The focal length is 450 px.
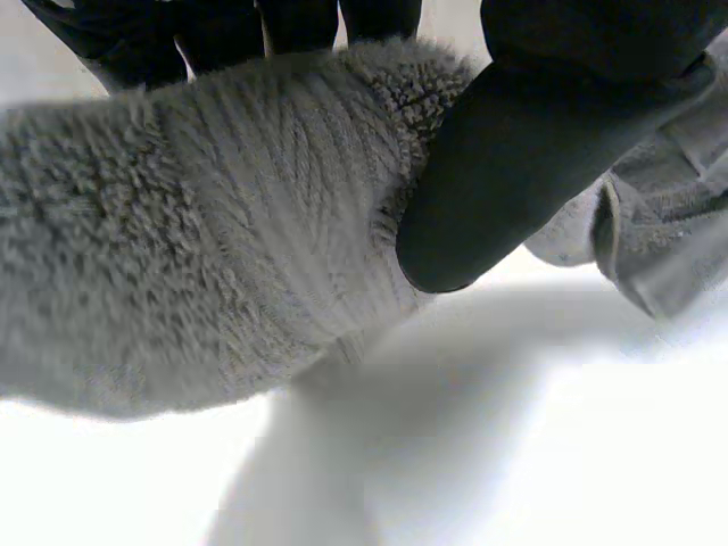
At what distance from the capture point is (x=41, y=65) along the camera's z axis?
50.7 centimetres

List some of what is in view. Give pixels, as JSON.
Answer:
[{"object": "bunched towel", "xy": [217, 240]}]

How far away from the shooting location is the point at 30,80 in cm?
50.6
